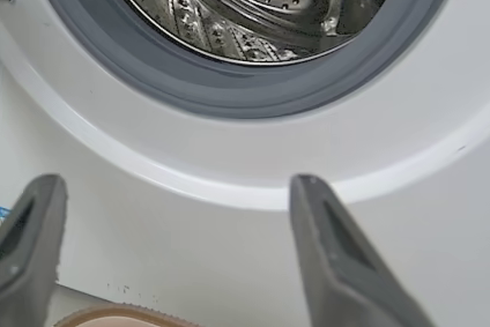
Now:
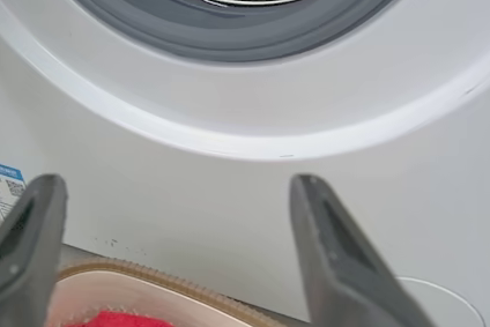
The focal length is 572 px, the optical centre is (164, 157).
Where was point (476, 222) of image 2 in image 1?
[474, 269]
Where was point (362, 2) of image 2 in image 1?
[364, 65]
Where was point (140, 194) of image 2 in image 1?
[153, 242]
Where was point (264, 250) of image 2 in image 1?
[272, 296]
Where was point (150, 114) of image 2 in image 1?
[165, 166]
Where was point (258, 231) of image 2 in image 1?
[267, 278]
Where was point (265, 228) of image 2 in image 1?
[273, 274]
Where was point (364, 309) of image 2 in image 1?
on the gripper
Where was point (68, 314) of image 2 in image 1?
out of view
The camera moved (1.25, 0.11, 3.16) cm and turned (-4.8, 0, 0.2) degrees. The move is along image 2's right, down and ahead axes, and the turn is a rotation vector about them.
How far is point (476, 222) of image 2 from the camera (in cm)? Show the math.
Match in image 1: (474, 269)
Lens distortion: small
With the camera's turn undone = (474, 269) rotated by (4.8, 0, -0.2) degrees = (470, 219)
Parallax in x = 470 - 476 = -6 px, too small to triangulate
Estimated depth ≈ 41.3 cm
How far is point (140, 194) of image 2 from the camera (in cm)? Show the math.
Match in image 1: (153, 242)
Lens distortion: small
With the camera's turn undone = (153, 242) rotated by (4.8, 0, -0.2) degrees = (153, 194)
Parallax in x = 153 - 140 = 13 px
Pixels from centre = 153 - 164 = -11 px
Depth = (focal length * move right - pixels from centre * move ahead) / parallax = (572 * 1.25 - (-11) * 3.16) / 13 = (715 - (-34.76)) / 13 = 749.76 / 13 = 57.7 cm
